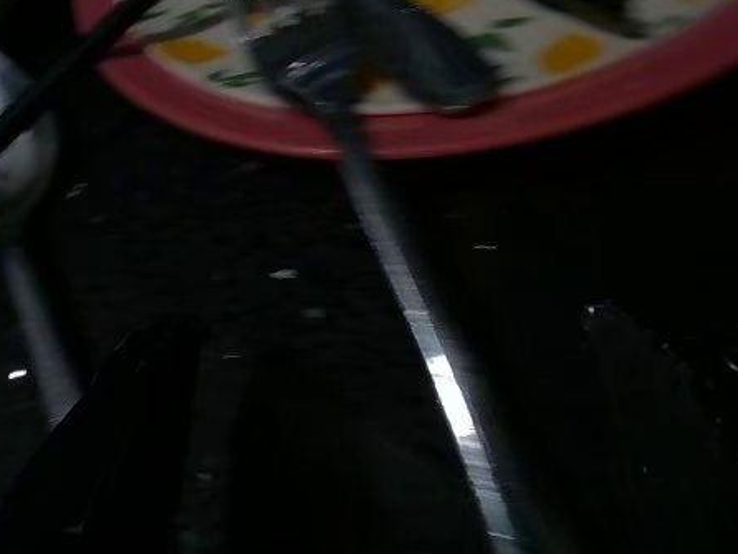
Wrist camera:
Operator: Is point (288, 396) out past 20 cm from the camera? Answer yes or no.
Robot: no
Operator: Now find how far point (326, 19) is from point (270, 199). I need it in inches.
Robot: 1.6 in
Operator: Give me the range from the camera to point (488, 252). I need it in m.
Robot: 0.127 m
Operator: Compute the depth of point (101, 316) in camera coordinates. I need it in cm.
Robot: 13.9 cm
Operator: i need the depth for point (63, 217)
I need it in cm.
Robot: 15.3 cm
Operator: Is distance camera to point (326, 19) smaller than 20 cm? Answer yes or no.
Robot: yes
